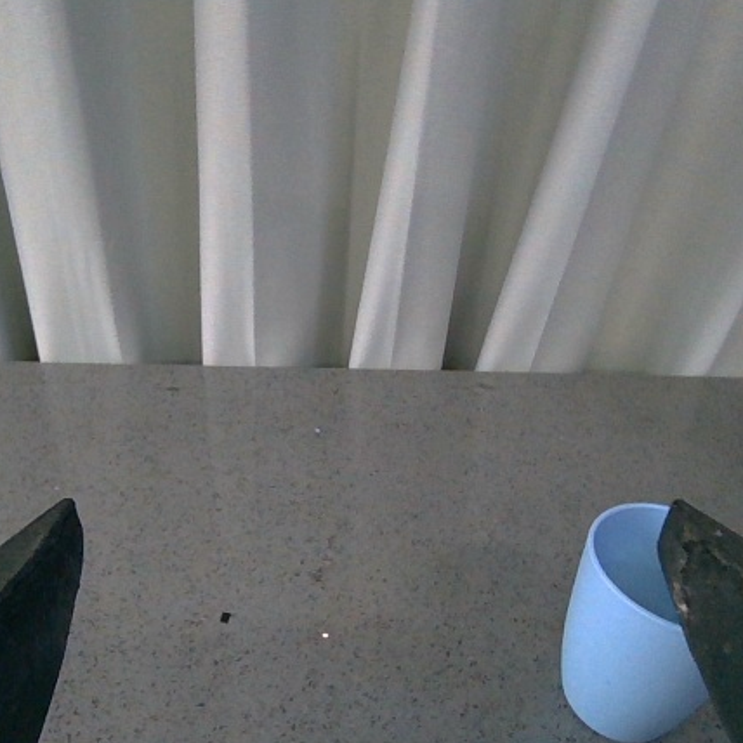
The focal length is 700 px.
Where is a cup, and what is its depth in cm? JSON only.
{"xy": [634, 683], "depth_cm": 30.8}
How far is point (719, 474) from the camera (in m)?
0.53
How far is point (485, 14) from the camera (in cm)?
46.6
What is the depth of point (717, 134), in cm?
53.1
